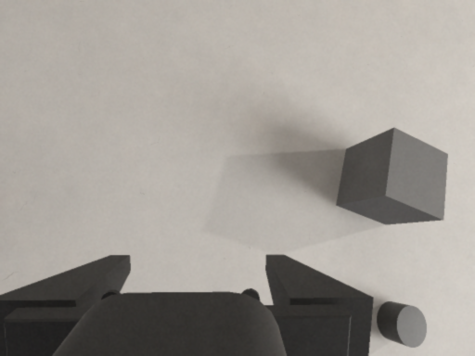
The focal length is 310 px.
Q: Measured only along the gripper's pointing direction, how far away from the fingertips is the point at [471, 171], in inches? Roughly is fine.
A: 6 in.
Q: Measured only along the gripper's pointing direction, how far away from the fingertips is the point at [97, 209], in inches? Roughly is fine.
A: 2 in.
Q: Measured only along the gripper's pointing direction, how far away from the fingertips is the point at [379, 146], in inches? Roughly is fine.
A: 3 in.
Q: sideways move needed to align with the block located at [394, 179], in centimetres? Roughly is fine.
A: Right 12 cm.
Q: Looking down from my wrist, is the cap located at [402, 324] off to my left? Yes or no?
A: No.
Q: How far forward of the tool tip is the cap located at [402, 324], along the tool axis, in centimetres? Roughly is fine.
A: 6 cm.
